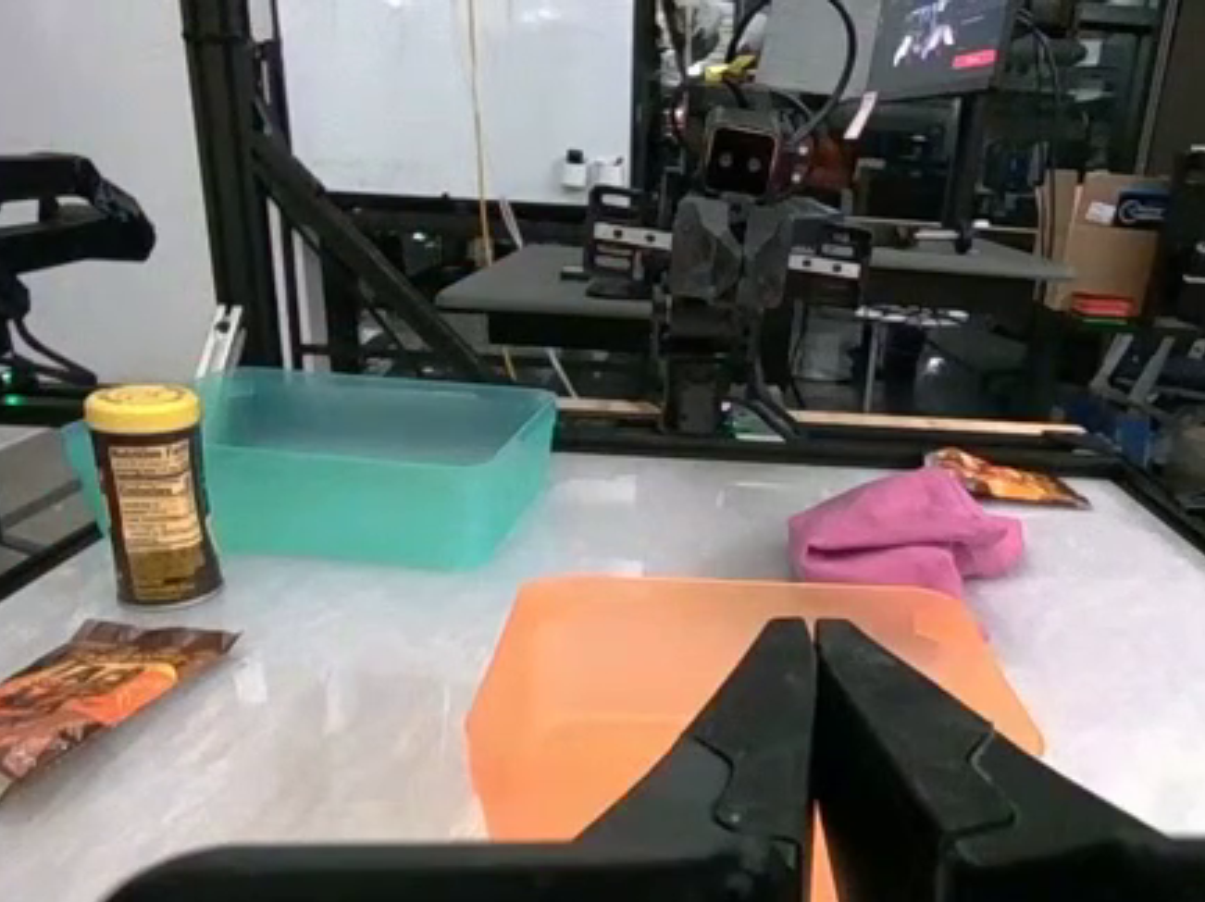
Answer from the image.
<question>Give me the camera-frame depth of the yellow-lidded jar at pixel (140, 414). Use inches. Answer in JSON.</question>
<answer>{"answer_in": 16}</answer>
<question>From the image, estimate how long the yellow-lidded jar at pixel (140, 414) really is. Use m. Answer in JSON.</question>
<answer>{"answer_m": 0.11}</answer>
